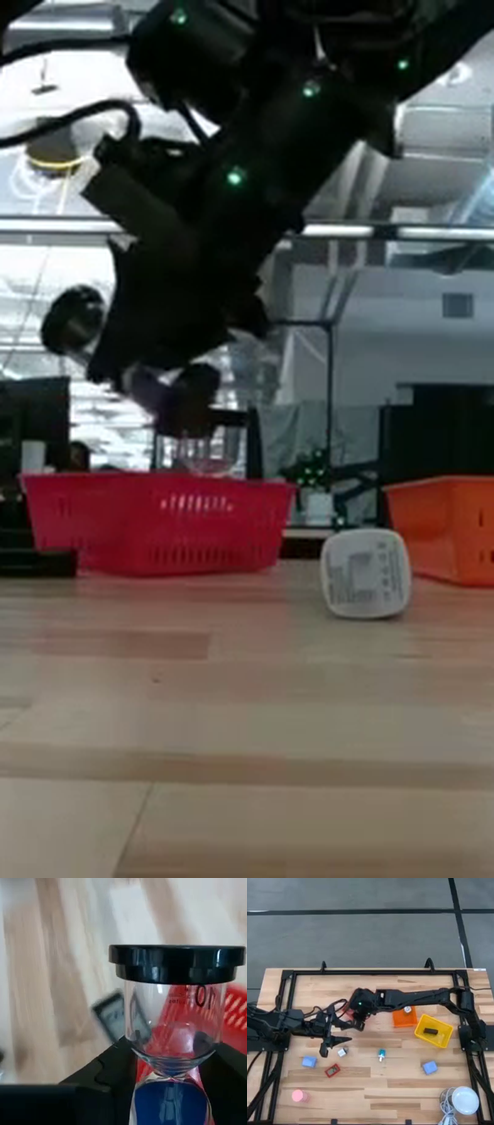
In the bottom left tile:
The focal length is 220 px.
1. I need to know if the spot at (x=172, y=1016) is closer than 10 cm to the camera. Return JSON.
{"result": true}
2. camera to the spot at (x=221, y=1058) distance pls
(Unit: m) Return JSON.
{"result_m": 0.074}
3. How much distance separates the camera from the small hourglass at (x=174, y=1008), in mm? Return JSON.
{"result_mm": 68}
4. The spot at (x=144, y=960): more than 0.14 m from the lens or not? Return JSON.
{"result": false}
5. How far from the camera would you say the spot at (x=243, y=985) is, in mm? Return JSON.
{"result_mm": 224}
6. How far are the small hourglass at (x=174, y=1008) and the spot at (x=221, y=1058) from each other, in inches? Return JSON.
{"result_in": 1.0}
